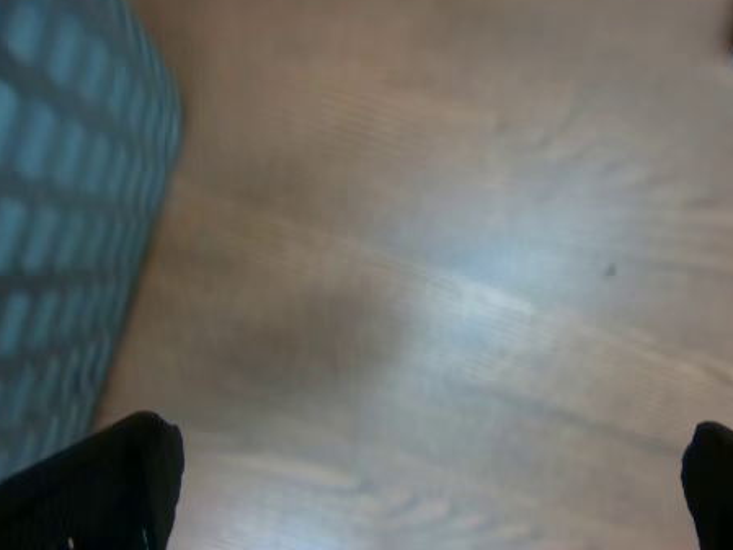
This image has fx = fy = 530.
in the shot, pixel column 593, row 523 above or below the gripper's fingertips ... below
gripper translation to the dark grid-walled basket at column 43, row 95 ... 5.6 inches left, 1.6 inches up, 5.1 inches forward
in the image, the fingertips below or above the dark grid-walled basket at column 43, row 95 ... below
